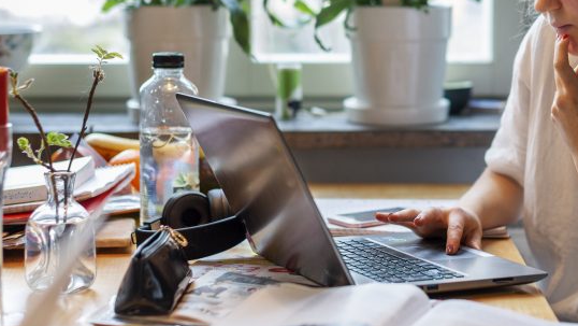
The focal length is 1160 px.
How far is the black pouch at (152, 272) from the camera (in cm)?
122.9
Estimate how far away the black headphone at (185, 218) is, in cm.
154.8
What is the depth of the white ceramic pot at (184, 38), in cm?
241.2
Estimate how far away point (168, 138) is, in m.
1.659
